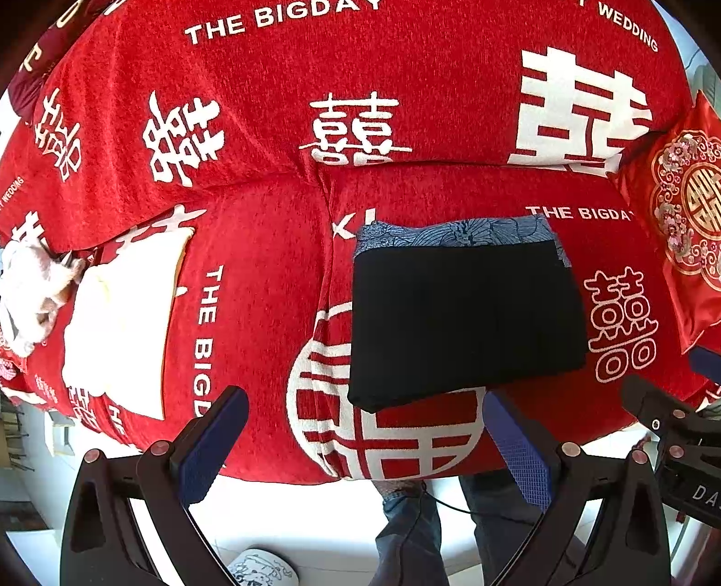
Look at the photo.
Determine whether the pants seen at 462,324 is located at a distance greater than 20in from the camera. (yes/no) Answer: no
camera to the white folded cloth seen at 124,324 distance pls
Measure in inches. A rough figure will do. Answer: 16in
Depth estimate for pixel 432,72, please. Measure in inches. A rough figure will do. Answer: 13in
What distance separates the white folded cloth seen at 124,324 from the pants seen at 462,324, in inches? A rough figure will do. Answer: 24in
